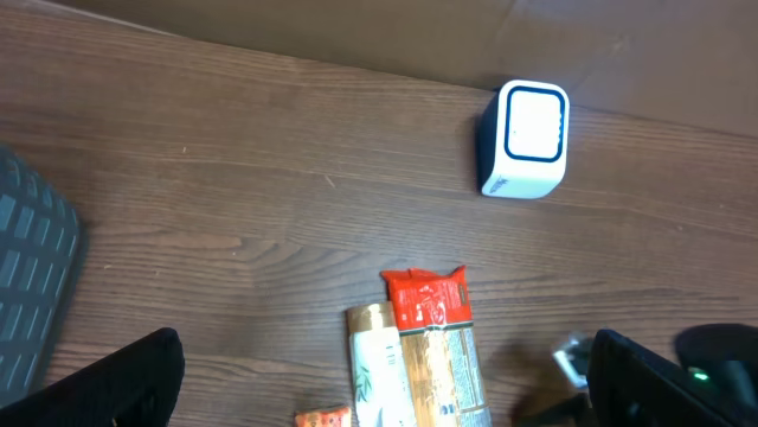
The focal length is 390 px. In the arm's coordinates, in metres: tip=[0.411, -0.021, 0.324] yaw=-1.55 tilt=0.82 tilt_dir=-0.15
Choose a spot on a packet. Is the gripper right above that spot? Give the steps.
Packet: at (437, 345)
Spot straight below the gripper: (323, 352)
Offset right in the image ≈ 0.113 m
Offset up in the image ≈ 0.007 m
Image right, in the arm's axes = (cos(yaw), sin(yaw)) = (cos(-1.55), sin(-1.55)) = (0.021, -1.000)
Image up, in the arm's axes = (-sin(yaw), cos(yaw)) = (1.000, 0.021)
Move = offset right × image right + offset up × image up = 0.113 × (0.021, -1.000) + 0.007 × (1.000, 0.021) = (0.009, -0.113) m
Goal = tip + move = (0.411, -0.021) + (0.009, -0.113) = (0.420, -0.134) m
Length of the move = √(0.009² + (-0.113)²) = 0.113 m
Lined up (within 0.02 m)? 0.113 ≥ 0.02, so no
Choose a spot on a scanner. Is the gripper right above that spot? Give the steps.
Scanner: at (527, 138)
Spot straight below the gripper: (323, 352)
Offset right in the image ≈ 0.218 m
Offset up in the image ≈ 0.235 m
Image right, in the arm's axes = (cos(yaw), sin(yaw)) = (cos(-1.55), sin(-1.55)) = (0.021, -1.000)
Image up, in the arm's axes = (-sin(yaw), cos(yaw)) = (1.000, 0.021)
Move = offset right × image right + offset up × image up = 0.218 × (0.021, -1.000) + 0.235 × (1.000, 0.021) = (0.240, -0.213) m
Goal = tip + move = (0.411, -0.021) + (0.240, -0.213) = (0.651, -0.234) m
Length of the move = √(0.240² + (-0.213)²) = 0.321 m
Lined up (within 0.02 m)? 0.321 ≥ 0.02, so no
